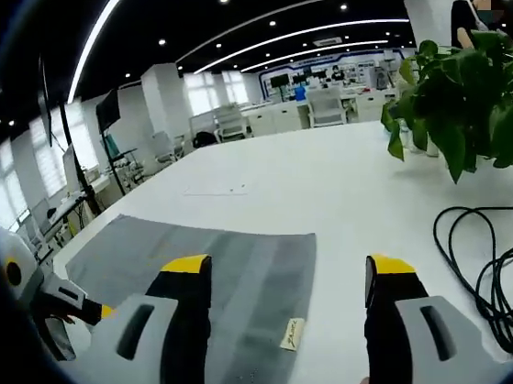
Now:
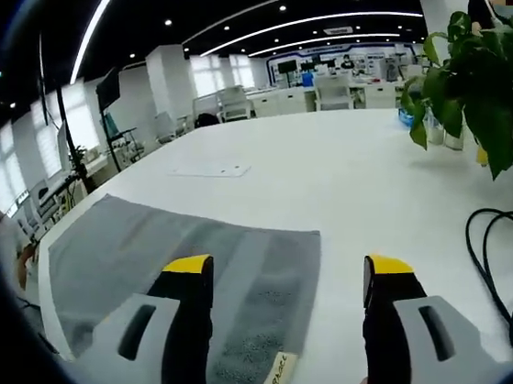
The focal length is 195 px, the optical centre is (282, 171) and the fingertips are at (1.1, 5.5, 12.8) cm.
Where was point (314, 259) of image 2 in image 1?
[311, 256]
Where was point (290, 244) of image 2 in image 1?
[292, 245]
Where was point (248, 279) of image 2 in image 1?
[262, 275]
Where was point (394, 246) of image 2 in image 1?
[379, 243]
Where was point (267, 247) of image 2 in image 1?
[275, 250]
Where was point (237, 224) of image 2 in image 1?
[248, 232]
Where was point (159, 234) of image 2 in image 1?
[182, 247]
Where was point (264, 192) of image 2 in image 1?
[268, 206]
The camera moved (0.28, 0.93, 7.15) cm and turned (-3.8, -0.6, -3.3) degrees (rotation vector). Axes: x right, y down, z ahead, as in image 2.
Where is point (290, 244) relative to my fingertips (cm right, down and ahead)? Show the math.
Match in image 1: (292, 245)
Lens distortion: too large to triangulate
Depth by eye: about 21.3 cm
Right of the camera: about 0.9 cm
Down from the camera: about 8.4 cm
From the fingertips = (right, down, depth) - fingertips = (0.9, 8.4, 21.3) - (1.1, 5.5, 12.8) = (-0.2, 2.9, 8.5) cm
Would closing now pinch that exact spot? no
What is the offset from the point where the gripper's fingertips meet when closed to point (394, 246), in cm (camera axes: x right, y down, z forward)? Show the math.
Match in image 1: (379, 243)
Lens distortion: too large to triangulate
Depth by eye: about 17.6 cm
Right of the camera: about 12.2 cm
Down from the camera: about 8.2 cm
From the fingertips = (right, down, depth) - fingertips = (12.2, 8.2, 17.6) - (1.1, 5.5, 12.8) = (11.1, 2.7, 4.8) cm
Would closing now pinch that exact spot? no
